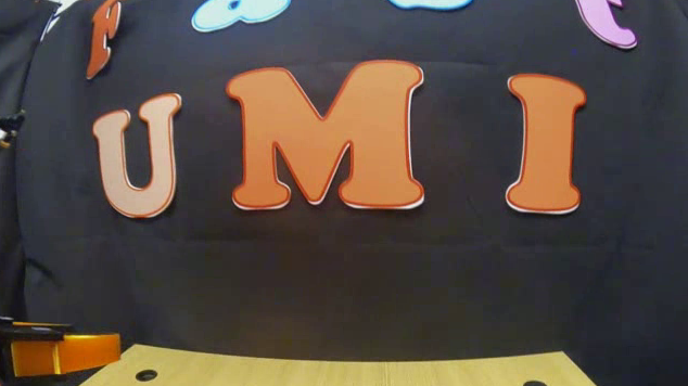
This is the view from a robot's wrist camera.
From the viewpoint of this photo, the spot at pixel (249, 373) is 623 mm away.
The range from the camera to the spot at pixel (187, 280) is 701 mm.
Taking depth into account, the spot at pixel (296, 267) and the spot at pixel (249, 373) are 284 mm apart.
From the viewpoint of this photo, the spot at pixel (97, 191) is 701 mm away.
The direct distance between the spot at pixel (187, 280) and the spot at pixel (326, 364) works out to 377 mm.
Relative to the camera, the spot at pixel (326, 364) sits at a depth of 662 mm.
The distance from the camera to the spot at pixel (296, 267) is 665 mm.
